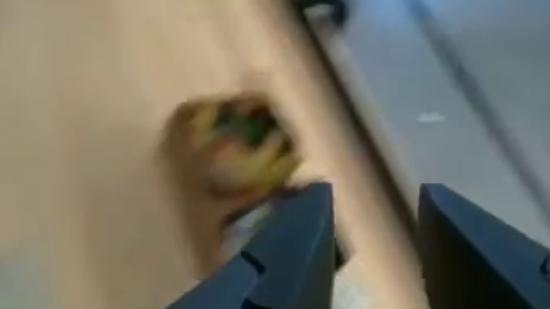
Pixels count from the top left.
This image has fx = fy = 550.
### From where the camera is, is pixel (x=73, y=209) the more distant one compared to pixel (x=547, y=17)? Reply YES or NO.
NO.

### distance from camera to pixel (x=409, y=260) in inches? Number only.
19.1

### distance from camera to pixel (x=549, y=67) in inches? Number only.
97.4

